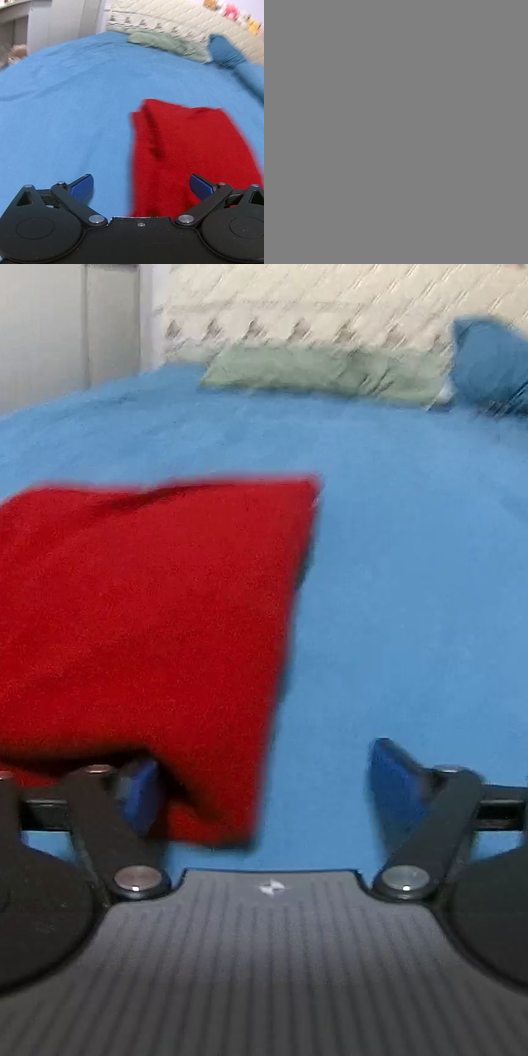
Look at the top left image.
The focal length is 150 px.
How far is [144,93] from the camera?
0.348 metres

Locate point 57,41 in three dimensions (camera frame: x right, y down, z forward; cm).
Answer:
(-51.3, -62.2, 80.8)

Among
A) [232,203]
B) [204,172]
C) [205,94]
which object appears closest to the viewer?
[232,203]

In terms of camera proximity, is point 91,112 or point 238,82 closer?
point 91,112

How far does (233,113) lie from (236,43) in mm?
1341

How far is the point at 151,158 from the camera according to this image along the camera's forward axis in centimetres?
18.1

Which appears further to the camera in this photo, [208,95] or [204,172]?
[208,95]

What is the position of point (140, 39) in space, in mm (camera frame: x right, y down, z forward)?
(52, -677, 954)

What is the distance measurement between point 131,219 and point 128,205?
0.314ft

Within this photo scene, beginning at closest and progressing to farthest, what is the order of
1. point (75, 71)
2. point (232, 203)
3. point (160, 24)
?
point (232, 203) < point (75, 71) < point (160, 24)

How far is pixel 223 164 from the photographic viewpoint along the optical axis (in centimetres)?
18.8

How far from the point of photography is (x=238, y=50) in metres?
1.069

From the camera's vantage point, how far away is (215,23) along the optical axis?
1055mm

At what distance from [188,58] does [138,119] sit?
0.972 meters

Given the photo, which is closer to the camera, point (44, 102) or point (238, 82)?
point (44, 102)

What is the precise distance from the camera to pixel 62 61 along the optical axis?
42.9cm

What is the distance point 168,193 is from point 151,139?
0.252 feet

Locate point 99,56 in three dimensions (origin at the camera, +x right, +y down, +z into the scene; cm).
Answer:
(-13.1, -29.6, 53.2)

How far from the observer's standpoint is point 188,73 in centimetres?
60.8

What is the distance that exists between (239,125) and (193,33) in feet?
4.153

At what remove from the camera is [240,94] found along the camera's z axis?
626 mm

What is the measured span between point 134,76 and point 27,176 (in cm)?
37.7

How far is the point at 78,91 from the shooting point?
0.989 ft
